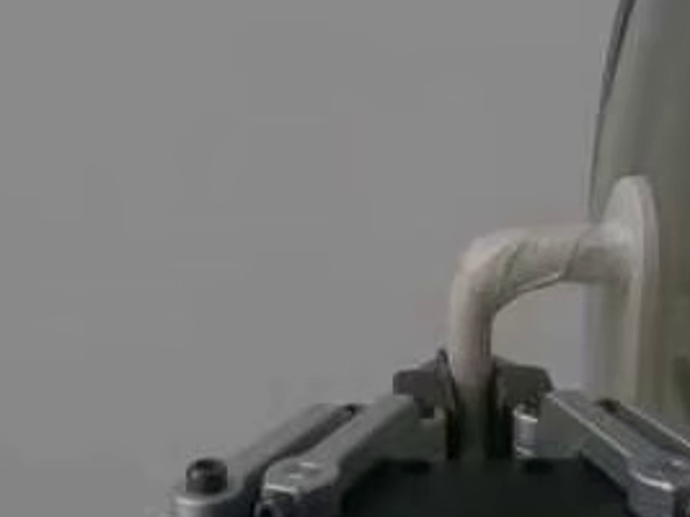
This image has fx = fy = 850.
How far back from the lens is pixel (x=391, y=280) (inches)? Around 19.9in.
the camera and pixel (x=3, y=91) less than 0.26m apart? No.
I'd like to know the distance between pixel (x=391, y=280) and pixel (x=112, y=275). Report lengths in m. Around 0.162m.
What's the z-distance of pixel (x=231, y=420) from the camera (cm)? Around 51.1cm.
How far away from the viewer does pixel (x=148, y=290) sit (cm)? Around 50.8cm.
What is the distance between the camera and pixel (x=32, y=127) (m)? Around 0.505m.
